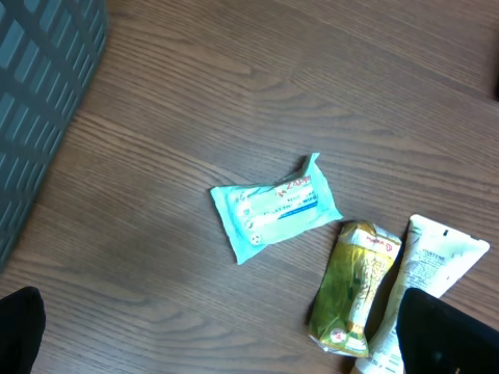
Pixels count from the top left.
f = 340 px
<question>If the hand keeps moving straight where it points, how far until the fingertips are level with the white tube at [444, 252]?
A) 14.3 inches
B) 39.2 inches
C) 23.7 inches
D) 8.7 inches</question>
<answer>D) 8.7 inches</answer>
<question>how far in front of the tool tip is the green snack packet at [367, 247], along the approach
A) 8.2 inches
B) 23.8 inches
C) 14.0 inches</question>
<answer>A) 8.2 inches</answer>
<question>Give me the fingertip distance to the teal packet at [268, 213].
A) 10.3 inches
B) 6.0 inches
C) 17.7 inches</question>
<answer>A) 10.3 inches</answer>
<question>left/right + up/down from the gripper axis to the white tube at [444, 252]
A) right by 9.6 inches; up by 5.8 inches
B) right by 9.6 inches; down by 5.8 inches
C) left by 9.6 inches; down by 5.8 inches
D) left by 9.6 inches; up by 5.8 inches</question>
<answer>B) right by 9.6 inches; down by 5.8 inches</answer>
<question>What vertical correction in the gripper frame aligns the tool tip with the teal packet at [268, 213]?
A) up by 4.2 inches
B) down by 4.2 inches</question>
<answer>B) down by 4.2 inches</answer>
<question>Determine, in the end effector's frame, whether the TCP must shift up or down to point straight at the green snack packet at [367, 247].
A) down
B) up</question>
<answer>A) down</answer>
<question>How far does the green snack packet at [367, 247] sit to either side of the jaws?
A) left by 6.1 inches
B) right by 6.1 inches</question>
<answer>B) right by 6.1 inches</answer>
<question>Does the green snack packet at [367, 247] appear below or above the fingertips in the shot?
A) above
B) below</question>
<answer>A) above</answer>
